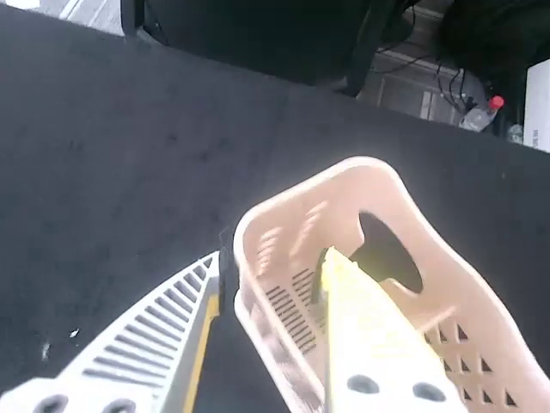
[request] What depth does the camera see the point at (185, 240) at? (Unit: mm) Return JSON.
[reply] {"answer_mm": 310}
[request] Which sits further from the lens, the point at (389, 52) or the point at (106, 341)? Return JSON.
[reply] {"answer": "point at (389, 52)"}
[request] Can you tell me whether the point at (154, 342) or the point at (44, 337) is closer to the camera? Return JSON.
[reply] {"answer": "point at (154, 342)"}
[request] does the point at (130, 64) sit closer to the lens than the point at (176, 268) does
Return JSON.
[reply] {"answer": false}
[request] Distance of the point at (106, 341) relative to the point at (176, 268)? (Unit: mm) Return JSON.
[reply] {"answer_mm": 220}
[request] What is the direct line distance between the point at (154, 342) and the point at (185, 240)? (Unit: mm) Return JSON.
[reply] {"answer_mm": 227}
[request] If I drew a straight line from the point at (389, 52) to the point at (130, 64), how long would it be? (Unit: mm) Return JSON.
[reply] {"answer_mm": 861}
